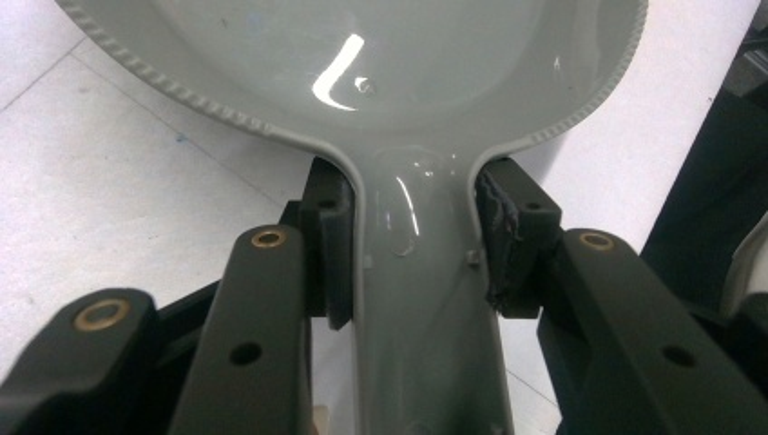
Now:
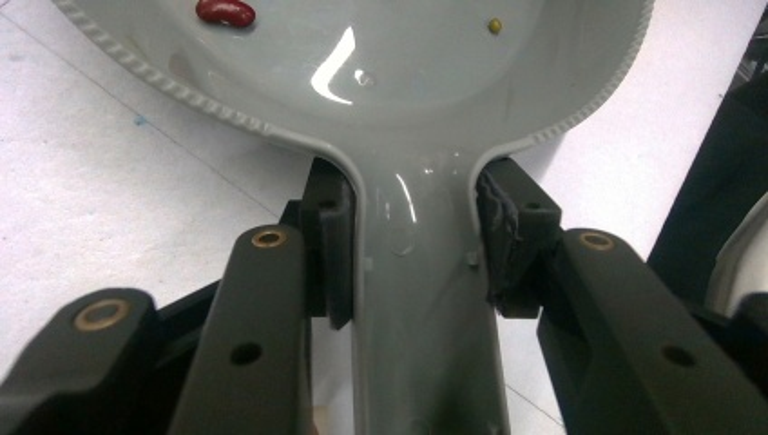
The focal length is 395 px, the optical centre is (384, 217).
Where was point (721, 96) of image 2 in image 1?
[711, 101]
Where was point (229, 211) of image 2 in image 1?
[255, 213]
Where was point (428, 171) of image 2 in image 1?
[428, 173]
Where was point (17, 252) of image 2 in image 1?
[84, 249]
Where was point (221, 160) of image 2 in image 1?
[248, 170]
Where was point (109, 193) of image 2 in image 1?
[156, 199]
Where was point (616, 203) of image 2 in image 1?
[608, 202]
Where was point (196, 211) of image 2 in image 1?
[227, 213]
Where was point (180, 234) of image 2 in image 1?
[214, 233]
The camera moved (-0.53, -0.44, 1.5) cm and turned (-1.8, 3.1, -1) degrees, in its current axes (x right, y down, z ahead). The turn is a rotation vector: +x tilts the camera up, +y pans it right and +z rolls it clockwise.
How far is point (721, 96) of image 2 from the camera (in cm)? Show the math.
In image 1: (711, 101)
Lens distortion: small
Without the rotation = (711, 101) rotated by (1.8, -3.1, 1) degrees = (681, 98)
Disparity in x = 681 - 721 = -40 px
Pixels from centre = 681 - 384 = 297 px
Depth = (focal length * move right - pixels from centre * move ahead) / disparity = (395 * (-0.53) - 297 * 1.5) / (-40) = (-209.35 - 445.5) / (-40) = -654.85 / (-40) = 16.4 cm
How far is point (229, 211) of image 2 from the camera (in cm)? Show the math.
In image 1: (255, 213)
Lens distortion: small
Without the rotation = (255, 213) rotated by (1.8, -3.1, 1) degrees = (231, 198)
Disparity in y = 198 - 211 = -13 px
Pixels from centre = 198 - 217 = -19 px
Depth = (focal length * move down - pixels from centre * move ahead) / disparity = (395 * (-0.44) - (-19) * 1.5) / (-13) = (-173.8 - (-28.5)) / (-13) = -145.3 / (-13) = 11.2 cm
